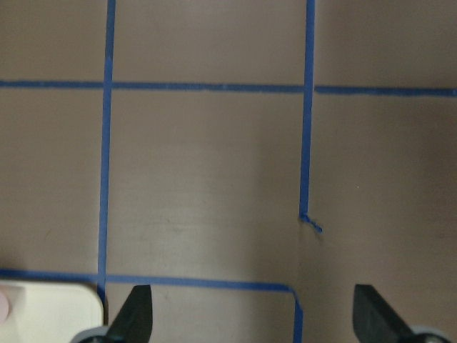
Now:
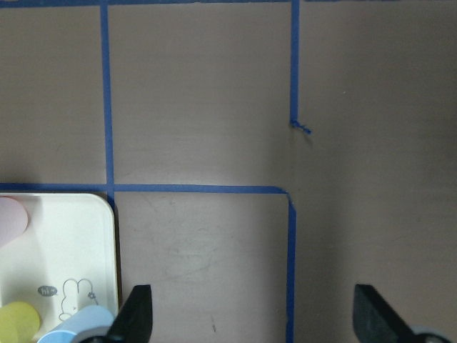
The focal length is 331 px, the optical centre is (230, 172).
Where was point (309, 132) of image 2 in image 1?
[319, 229]
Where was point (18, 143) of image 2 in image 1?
[3, 225]
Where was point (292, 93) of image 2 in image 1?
[302, 186]
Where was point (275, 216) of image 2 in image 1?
[280, 317]
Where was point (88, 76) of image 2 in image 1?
[84, 158]
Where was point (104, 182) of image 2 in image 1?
[95, 272]
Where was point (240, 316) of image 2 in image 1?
out of view
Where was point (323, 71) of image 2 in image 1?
[335, 164]
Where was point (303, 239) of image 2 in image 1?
[311, 342]
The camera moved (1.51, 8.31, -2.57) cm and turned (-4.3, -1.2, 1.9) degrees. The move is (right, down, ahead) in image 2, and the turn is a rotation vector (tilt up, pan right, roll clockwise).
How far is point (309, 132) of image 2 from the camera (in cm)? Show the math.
Same point in image 1: (319, 229)
Lens distortion: small
Corrected for the turn = (319, 229) rotated by (4.3, 1.2, -1.9) degrees = (327, 201)
Disparity in y = 201 - 132 = 69 px
Pixels from centre = 201 - 172 = 29 px
Depth = (focal length * move down - pixels from centre * move ahead) / disparity = (331 * 8.31 - 29 * (-2.57)) / 69 = (2750.61 - (-74.53)) / 69 = 2825.14 / 69 = 40.9 cm
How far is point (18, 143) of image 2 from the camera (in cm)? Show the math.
Same point in image 1: (3, 225)
Lens distortion: small
Corrected for the turn = (3, 225) rotated by (4.3, 1.2, -1.9) degrees = (17, 206)
Disparity in y = 206 - 143 = 63 px
Pixels from centre = 206 - 172 = 34 px
Depth = (focal length * move down - pixels from centre * move ahead) / disparity = (331 * 8.31 - 34 * (-2.57)) / 63 = (2750.61 - (-87.38)) / 63 = 2837.99 / 63 = 45.0 cm
